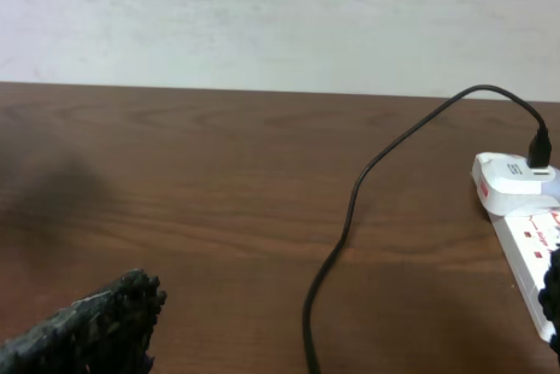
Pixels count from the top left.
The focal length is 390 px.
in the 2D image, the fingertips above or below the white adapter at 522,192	below
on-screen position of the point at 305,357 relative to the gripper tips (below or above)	below
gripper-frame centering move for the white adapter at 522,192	right by 15 cm and down by 9 cm
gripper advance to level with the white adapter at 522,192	21 cm
